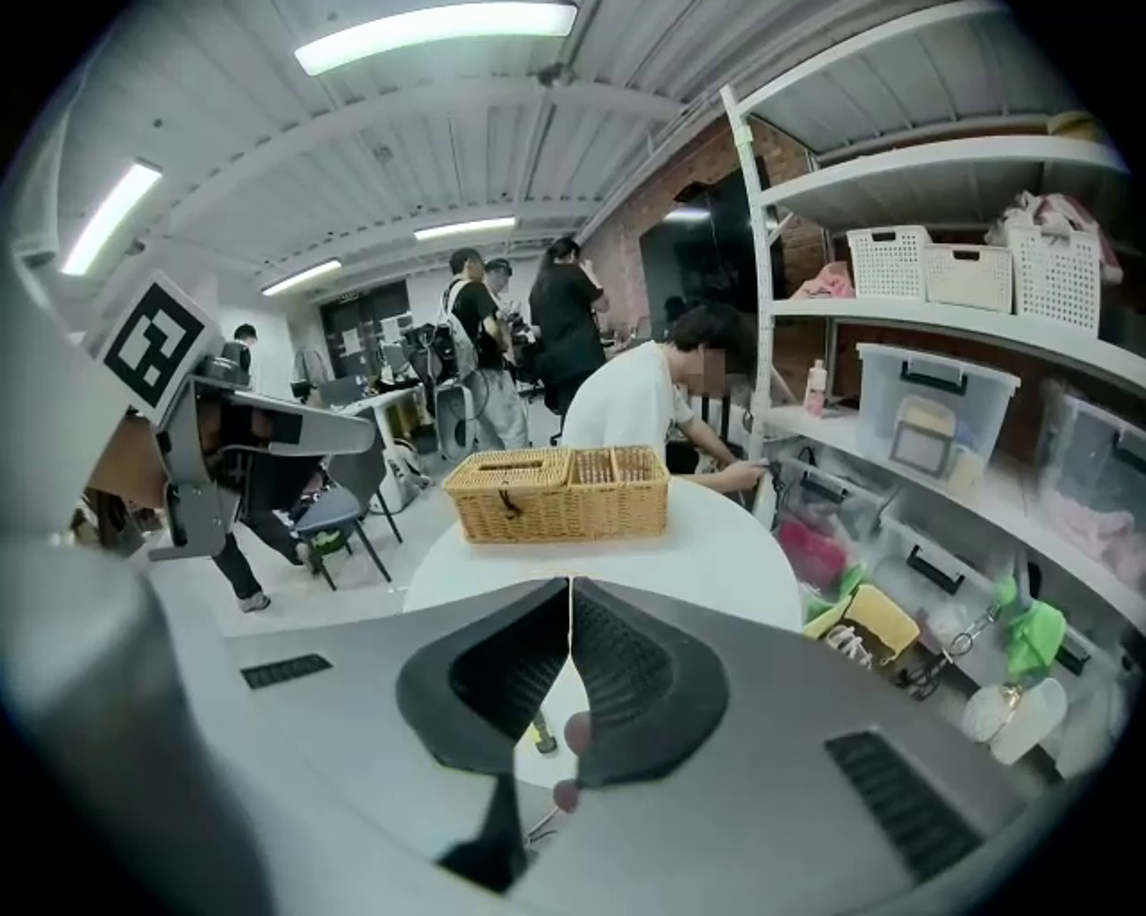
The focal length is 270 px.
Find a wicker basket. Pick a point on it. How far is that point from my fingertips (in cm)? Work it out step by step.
Where the fingertips would meet: at (559, 582), depth ≈ 10.7 cm
Wicker basket: at (530, 494), depth ≈ 34.6 cm
Ahead = object depth - fingertip depth = 34.6 - 10.7 = 23.9 cm
Right of the fingertips ≈ -5.2 cm
Down from the fingertips ≈ -0.1 cm
Distance = √(ahead² + right² + down²) = √(23.9² + (-5.2)² + (-0.1)²) = 24.5 cm
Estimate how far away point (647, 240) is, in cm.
164.8
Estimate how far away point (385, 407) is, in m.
1.83
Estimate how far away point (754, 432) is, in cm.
105.5
